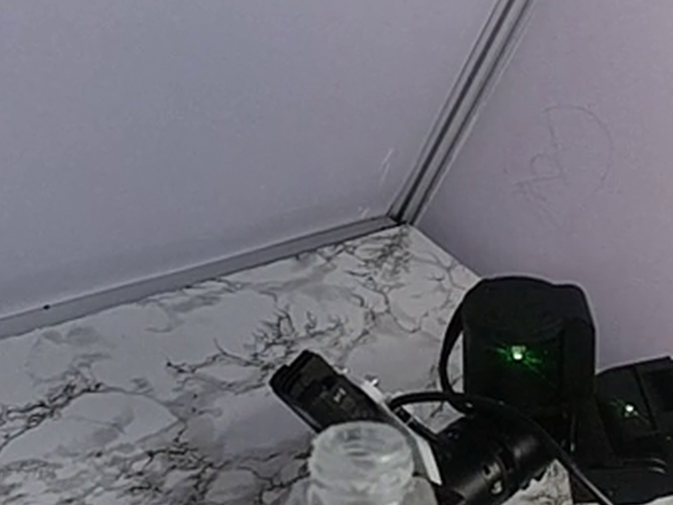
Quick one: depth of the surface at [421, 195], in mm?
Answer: 928mm
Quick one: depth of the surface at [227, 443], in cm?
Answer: 46.6cm
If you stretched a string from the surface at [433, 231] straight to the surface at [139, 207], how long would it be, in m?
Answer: 0.497m
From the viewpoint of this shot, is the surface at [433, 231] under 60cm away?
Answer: no
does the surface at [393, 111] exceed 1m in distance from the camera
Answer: no
